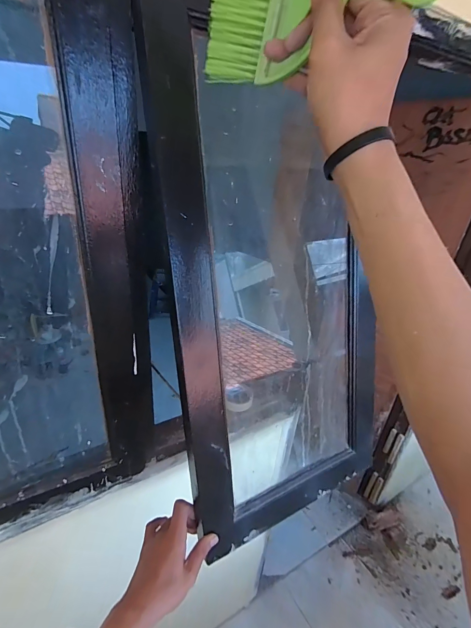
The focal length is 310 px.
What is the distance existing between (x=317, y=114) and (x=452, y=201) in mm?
1263

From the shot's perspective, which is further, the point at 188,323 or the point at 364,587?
the point at 364,587

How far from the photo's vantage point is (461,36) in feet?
2.099

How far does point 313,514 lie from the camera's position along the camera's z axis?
1.806 m

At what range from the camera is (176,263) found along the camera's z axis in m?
0.387

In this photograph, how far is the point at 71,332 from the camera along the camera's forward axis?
457 mm

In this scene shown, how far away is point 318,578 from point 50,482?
62.13 inches

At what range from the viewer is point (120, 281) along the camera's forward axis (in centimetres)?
45.1

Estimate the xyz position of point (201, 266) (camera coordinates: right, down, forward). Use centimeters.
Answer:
(-4.7, -6.3, 40.9)

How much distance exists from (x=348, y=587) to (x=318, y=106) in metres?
1.984

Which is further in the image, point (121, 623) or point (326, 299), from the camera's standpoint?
point (326, 299)

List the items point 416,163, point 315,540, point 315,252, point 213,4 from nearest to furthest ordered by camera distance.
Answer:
point 213,4 → point 315,252 → point 416,163 → point 315,540

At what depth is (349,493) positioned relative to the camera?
1.963m

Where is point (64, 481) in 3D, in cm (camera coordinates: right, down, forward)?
(-32.3, 31.5, 56.6)

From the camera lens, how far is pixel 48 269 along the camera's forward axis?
401 millimetres

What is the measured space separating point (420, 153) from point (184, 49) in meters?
1.224

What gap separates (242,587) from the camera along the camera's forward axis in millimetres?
1455

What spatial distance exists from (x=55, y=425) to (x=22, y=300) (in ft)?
0.773

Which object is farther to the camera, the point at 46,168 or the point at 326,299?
the point at 326,299

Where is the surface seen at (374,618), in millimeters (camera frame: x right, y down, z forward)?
(591, 1313, 1424)

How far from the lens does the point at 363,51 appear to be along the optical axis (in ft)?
0.759

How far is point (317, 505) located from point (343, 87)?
206.6 centimetres

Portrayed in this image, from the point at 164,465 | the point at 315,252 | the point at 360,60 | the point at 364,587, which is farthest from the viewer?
the point at 364,587
